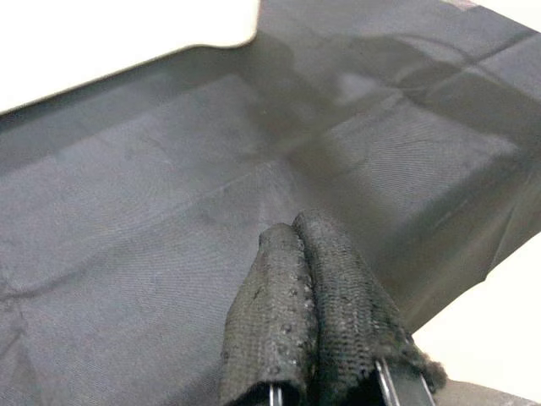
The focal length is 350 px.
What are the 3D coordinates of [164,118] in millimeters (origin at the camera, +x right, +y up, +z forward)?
(-75, 59, 234)

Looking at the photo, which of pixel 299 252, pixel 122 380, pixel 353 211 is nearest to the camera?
pixel 299 252

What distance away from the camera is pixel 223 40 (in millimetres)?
276

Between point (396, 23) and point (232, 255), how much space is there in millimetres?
283

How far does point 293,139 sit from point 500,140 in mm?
147

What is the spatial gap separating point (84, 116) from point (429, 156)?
0.23m

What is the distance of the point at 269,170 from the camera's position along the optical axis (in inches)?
8.44

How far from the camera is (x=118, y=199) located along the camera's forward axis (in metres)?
0.19

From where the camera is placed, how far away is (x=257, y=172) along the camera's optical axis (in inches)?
8.38

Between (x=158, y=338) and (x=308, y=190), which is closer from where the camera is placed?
(x=158, y=338)

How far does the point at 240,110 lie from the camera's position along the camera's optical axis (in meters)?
0.24

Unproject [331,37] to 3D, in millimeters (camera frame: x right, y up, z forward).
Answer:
(52, 150, 305)

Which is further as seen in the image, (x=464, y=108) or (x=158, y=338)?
(x=464, y=108)

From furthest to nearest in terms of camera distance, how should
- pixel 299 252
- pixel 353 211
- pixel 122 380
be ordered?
pixel 353 211 → pixel 122 380 → pixel 299 252

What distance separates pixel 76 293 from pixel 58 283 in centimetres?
1.1

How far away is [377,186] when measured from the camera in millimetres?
213

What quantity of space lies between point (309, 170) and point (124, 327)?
0.438 ft

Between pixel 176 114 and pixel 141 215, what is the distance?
0.08 metres

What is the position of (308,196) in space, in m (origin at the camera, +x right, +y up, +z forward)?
(0.020, 0.005, 0.205)

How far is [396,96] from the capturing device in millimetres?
263

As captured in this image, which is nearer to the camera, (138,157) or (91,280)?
(91,280)

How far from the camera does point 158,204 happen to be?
0.19m

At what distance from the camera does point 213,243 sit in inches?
7.14
